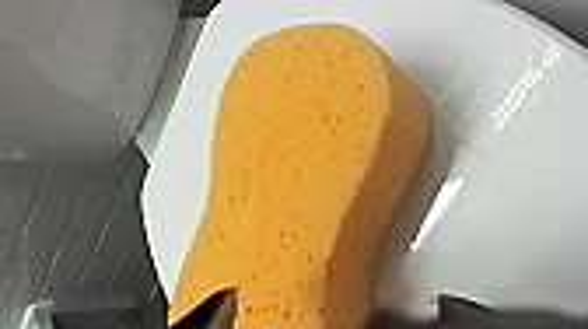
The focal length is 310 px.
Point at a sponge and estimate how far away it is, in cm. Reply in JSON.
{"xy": [323, 131], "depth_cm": 15.2}
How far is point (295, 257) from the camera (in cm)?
15.2
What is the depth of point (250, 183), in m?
0.175
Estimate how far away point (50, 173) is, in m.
0.609
